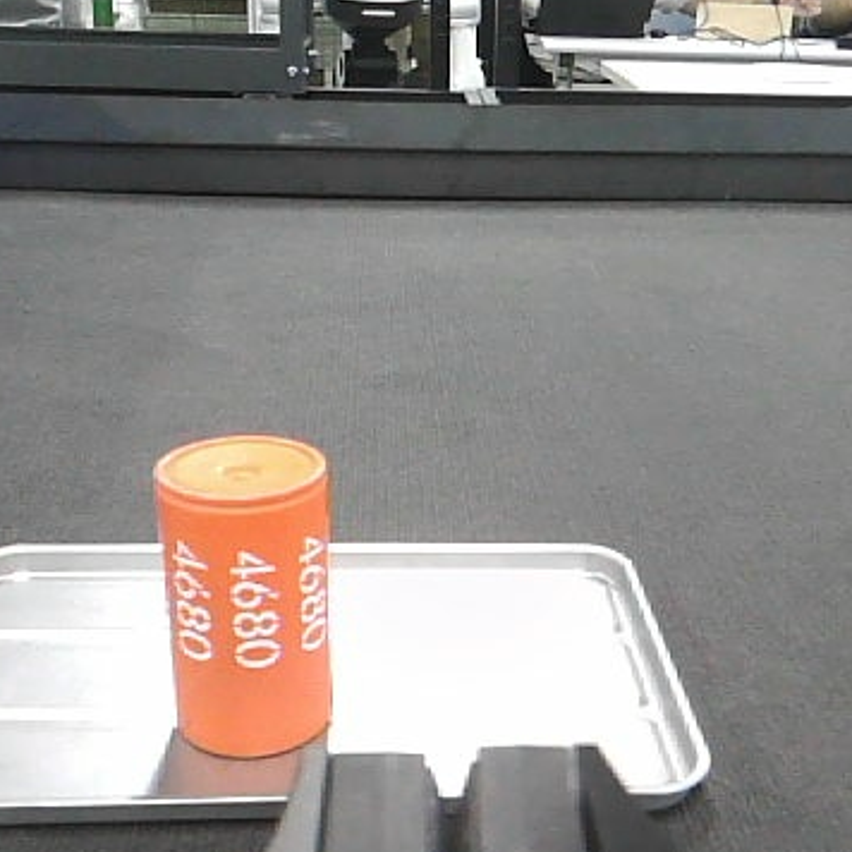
Q: Estimate how far from the lens the tray is. [centimeters] Answer in a sentence.
A: From the lens, the tray is about 36.9 cm away.
Q: Give me the depth of the orange capacitor. [centimeters] Answer in a sentence.
A: Judging by eye, the orange capacitor is 30.6 cm from the camera.
Q: For a two-finger grasp, how wide is the orange capacitor, in centimeters? Answer in a sentence.
A: Measured across, the orange capacitor comes to 4.2 cm.
